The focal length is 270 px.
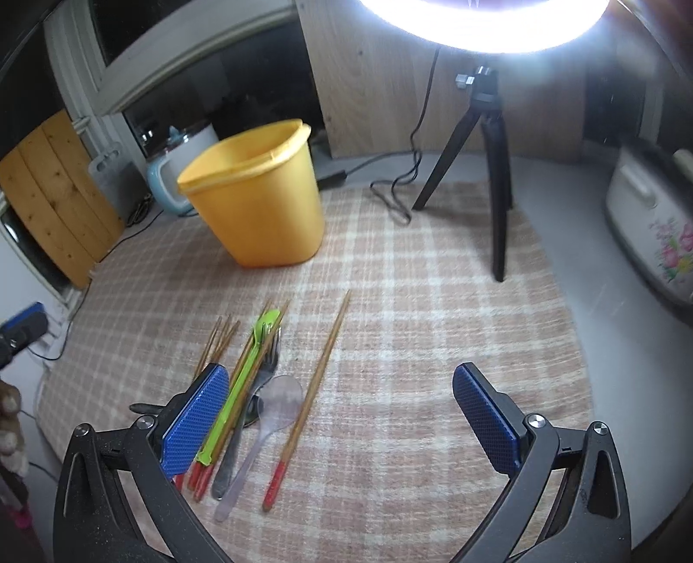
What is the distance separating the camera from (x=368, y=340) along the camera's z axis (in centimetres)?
23.5

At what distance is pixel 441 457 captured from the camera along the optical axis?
15.9cm

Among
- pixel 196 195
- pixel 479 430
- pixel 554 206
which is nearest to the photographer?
pixel 479 430

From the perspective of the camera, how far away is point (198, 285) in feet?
1.078

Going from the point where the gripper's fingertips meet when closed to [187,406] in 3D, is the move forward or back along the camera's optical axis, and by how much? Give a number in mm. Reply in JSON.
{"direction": "back", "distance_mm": 55}

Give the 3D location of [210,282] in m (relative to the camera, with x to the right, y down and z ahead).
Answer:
(-0.175, -0.007, 0.327)

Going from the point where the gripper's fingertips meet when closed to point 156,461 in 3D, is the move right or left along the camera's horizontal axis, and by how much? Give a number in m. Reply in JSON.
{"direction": "left", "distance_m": 0.050}

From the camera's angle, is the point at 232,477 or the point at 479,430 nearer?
the point at 479,430

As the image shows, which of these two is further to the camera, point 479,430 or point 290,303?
point 290,303

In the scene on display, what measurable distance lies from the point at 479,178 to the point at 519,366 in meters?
0.306

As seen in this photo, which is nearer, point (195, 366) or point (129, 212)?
point (195, 366)

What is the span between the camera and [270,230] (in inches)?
10.46

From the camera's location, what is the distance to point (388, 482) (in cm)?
15.5

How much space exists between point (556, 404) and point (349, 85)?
52.3 cm

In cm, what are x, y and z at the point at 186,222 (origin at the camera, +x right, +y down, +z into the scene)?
(-30.4, -12.8, 45.0)

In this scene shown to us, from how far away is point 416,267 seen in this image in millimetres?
274

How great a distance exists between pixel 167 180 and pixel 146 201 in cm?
29.7

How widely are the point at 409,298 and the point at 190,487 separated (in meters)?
0.286

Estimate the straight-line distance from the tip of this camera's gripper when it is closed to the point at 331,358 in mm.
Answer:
106

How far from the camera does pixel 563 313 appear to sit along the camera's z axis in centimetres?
19.9

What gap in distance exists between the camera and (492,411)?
71mm

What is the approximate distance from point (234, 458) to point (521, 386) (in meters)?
0.252

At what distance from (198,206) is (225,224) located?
3.6 cm

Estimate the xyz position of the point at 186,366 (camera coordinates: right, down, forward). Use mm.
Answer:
(-174, 87, 253)

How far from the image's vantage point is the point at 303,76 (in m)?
0.437

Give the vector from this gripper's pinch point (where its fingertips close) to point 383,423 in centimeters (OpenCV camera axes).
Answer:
(3.1, 6.9, 5.7)

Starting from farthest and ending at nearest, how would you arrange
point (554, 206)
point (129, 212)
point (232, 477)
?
point (129, 212) → point (554, 206) → point (232, 477)
